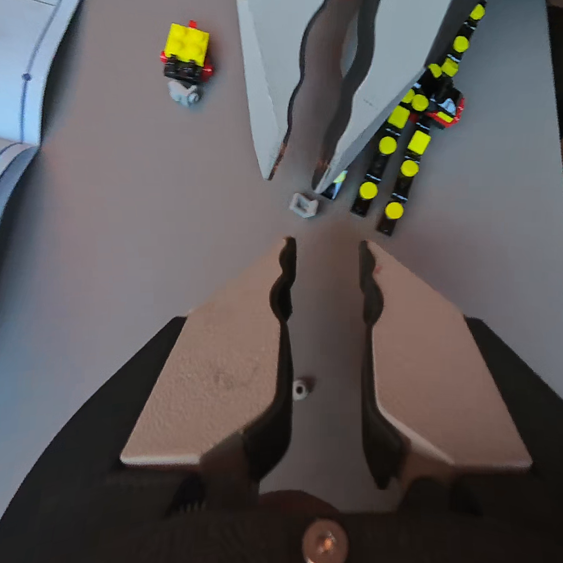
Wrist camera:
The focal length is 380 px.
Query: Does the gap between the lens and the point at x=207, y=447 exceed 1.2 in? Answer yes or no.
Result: Yes.
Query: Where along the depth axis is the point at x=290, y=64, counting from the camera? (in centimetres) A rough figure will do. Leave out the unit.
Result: 13
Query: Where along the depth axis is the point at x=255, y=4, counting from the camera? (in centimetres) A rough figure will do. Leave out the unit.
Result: 12
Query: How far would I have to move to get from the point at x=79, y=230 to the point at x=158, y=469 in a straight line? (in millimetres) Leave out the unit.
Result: 132
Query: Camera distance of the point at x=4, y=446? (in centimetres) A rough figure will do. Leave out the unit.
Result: 15
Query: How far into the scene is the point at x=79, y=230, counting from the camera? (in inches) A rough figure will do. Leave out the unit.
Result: 7
